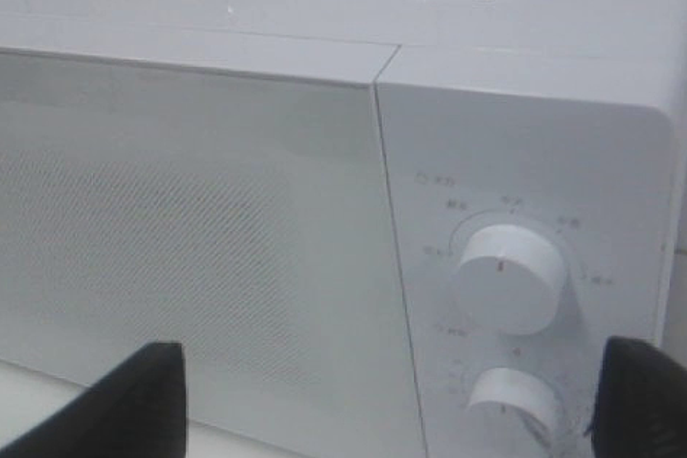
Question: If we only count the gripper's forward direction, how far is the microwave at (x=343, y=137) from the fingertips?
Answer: 0.149 meters

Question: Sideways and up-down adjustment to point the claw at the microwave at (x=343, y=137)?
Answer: 0.014 meters to the left, then 0.002 meters up

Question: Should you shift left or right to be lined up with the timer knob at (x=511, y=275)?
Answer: Right

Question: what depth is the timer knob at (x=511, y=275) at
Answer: 0.242 meters

